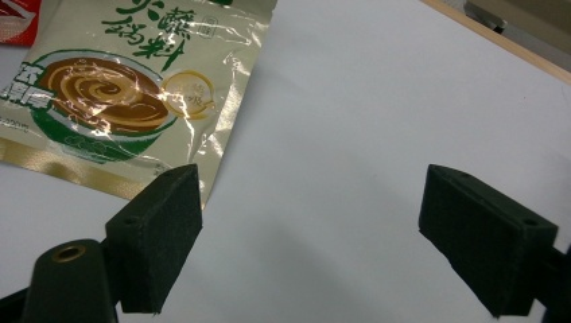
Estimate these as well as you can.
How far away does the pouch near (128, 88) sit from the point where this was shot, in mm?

About 157 millimetres

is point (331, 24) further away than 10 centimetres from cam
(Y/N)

Y

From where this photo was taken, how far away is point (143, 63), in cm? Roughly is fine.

About 17 centimetres

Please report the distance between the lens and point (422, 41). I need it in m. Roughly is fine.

About 0.29 metres

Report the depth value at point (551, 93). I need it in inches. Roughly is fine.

About 11 inches

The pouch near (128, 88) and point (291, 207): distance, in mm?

About 109 millimetres

